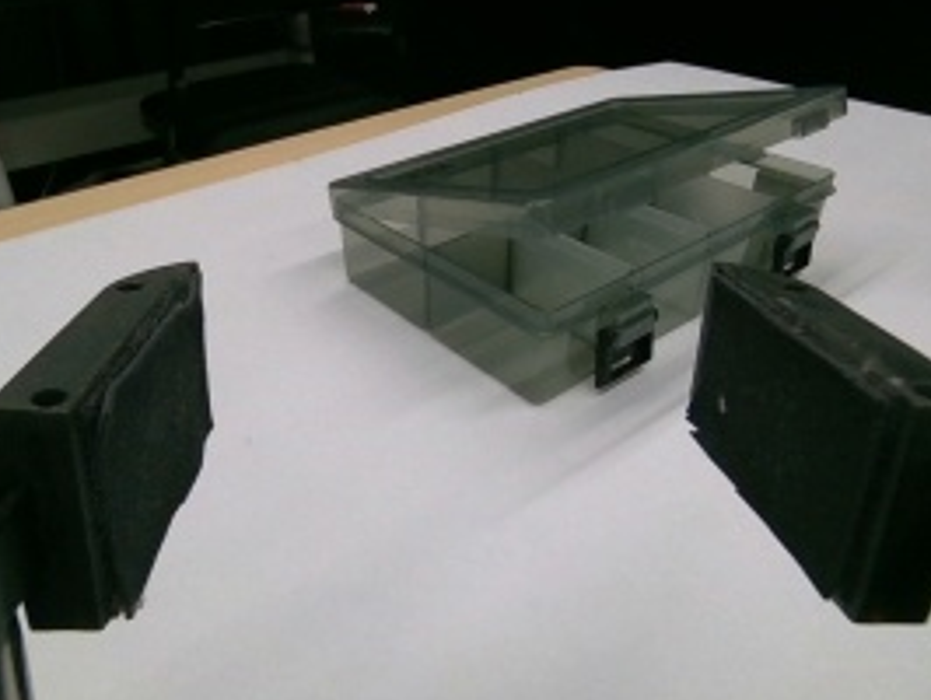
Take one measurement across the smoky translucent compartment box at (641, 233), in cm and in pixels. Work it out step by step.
Physical size ≈ 21.2 cm
Opposite edges: (390, 307), (830, 178)
Apparent size = sqrt((830 - 390)^2 + (307 - 178)^2) = 459 px
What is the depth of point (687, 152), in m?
0.303
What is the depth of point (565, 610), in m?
0.206
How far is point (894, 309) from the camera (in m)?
0.330
